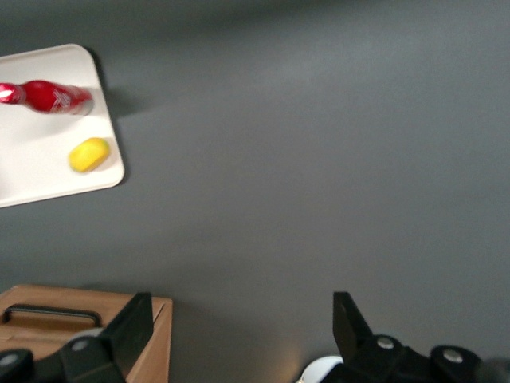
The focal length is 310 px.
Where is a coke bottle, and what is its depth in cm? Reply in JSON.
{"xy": [43, 96], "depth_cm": 42.3}
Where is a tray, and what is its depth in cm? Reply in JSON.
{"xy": [37, 141], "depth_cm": 57.1}
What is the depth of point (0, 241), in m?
0.614
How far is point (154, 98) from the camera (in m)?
0.566
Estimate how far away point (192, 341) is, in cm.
68.6
